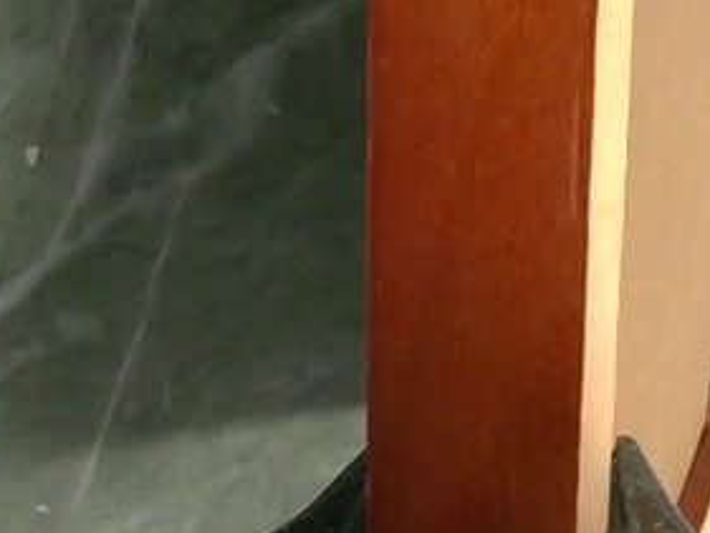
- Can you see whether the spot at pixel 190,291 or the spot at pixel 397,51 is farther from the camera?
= spot at pixel 190,291
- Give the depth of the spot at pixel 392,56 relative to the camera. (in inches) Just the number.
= 3.7
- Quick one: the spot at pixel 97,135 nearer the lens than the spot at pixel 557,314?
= No
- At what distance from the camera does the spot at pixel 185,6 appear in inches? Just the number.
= 7.9
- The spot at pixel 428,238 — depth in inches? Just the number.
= 3.7
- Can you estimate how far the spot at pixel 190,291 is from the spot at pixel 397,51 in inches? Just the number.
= 4.8
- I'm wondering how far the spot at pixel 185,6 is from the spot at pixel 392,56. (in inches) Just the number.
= 4.5
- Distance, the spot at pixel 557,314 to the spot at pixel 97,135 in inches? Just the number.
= 4.6
